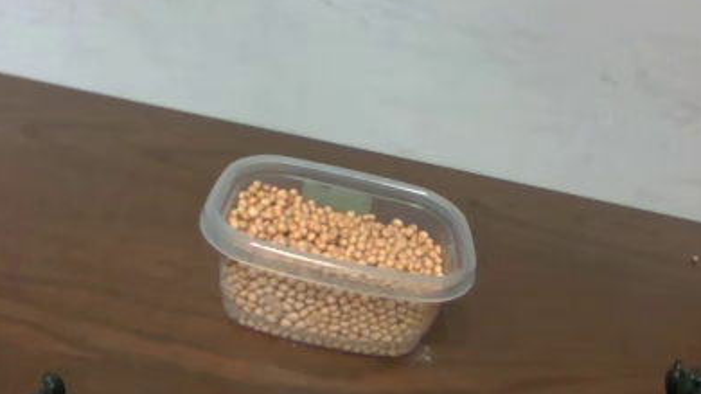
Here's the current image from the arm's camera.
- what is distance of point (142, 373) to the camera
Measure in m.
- 0.300 m.
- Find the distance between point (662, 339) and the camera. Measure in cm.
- 42.9 cm.
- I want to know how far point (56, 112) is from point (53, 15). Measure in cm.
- 9.5 cm.
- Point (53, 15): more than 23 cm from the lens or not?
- Yes.
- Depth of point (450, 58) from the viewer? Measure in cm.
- 58.3 cm.
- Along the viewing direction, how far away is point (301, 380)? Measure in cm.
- 31.8 cm.
